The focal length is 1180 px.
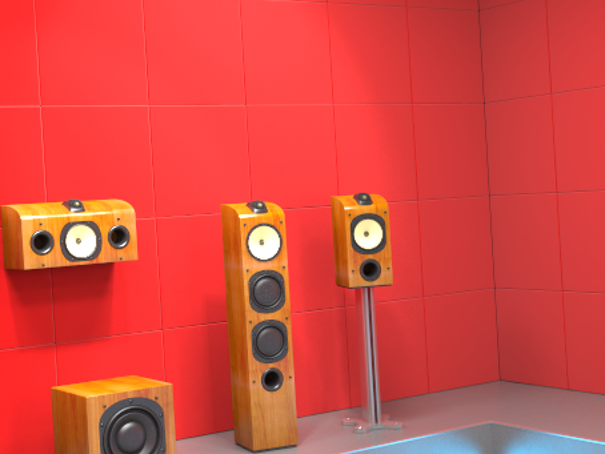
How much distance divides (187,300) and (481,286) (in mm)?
1775

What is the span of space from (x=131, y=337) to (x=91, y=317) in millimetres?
209

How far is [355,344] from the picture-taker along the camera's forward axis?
5857 mm

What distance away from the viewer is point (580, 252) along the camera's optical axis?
584 cm

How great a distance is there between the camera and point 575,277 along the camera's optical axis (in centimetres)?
588

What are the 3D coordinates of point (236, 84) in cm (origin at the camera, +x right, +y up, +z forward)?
(-31, 66, 549)

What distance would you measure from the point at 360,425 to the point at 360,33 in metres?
1.95

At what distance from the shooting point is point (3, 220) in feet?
15.9

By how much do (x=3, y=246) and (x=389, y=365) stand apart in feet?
6.87

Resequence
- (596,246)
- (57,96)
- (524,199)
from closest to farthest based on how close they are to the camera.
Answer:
(57,96)
(596,246)
(524,199)

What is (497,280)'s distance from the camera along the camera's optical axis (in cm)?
635

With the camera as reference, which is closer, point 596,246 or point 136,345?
point 136,345

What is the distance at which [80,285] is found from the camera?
16.6 feet

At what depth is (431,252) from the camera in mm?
6130

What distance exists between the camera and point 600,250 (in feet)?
18.8

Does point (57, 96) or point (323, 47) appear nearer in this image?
point (57, 96)

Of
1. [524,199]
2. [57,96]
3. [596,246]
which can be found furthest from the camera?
[524,199]

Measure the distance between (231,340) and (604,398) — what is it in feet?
6.17

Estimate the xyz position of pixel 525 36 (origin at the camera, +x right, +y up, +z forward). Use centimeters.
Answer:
(115, 98, 606)

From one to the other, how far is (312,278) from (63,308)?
127 cm

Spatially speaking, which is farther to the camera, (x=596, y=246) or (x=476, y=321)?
(x=476, y=321)

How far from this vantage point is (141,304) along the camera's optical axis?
17.1 feet

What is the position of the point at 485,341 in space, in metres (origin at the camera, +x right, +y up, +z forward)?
(0.98, -0.61, 6.33)
